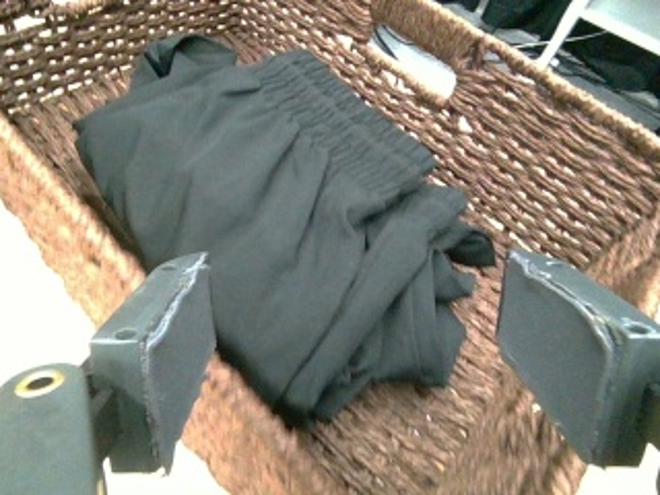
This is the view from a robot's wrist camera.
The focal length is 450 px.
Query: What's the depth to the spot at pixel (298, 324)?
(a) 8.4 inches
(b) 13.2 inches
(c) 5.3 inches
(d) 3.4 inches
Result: (a) 8.4 inches
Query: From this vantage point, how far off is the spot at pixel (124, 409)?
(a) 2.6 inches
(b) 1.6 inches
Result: (a) 2.6 inches
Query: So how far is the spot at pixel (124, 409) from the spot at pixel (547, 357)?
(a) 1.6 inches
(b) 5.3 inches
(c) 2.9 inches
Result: (c) 2.9 inches
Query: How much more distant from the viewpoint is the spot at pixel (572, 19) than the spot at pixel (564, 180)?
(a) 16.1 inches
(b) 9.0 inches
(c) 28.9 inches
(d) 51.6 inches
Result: (d) 51.6 inches
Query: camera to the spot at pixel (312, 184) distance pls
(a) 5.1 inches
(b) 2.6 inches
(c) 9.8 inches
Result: (c) 9.8 inches
